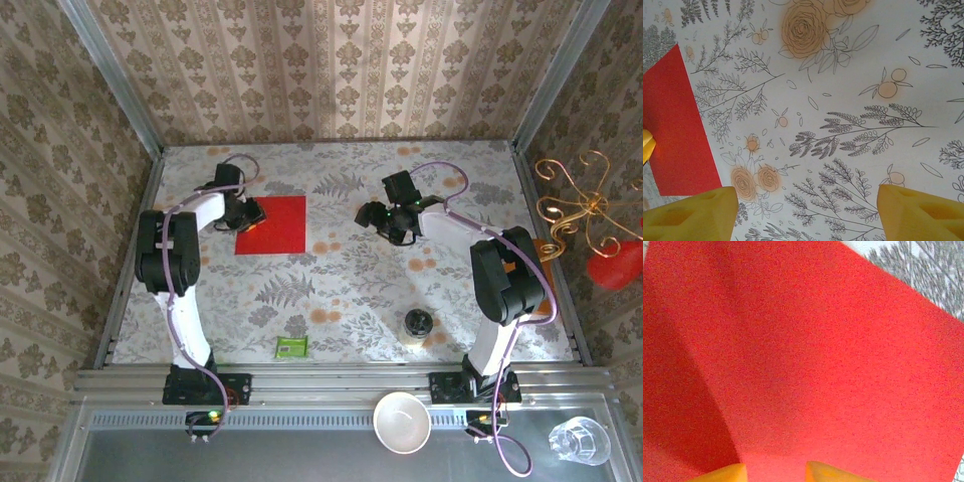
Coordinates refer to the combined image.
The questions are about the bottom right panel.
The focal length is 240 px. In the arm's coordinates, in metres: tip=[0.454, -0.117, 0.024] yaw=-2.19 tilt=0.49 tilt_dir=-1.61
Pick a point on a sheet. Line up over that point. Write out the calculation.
Sheet: pixel (818, 362)
Going straight down, the gripper lands at: (771, 468)
Gap right in the image ≈ 0.020 m
Gap up in the image ≈ 0.043 m
Image right, in the arm's axes = (cos(yaw), sin(yaw)) = (cos(-2.19), sin(-2.19)) = (-0.580, -0.814)
Image up, in the arm's axes = (-sin(yaw), cos(yaw)) = (0.814, -0.580)
Move = gap right * image right + gap up * image up = 0.020 * (-0.580, -0.814) + 0.043 * (0.814, -0.580) = (0.023, -0.041) m
New position = tip + move = (0.454, -0.117) + (0.023, -0.041) = (0.477, -0.158) m
Length of the move = sqrt(0.023^2 + (-0.041)^2) = 0.047 m
Lined up already (within 0.02 m)? 0.047 >= 0.02, so no
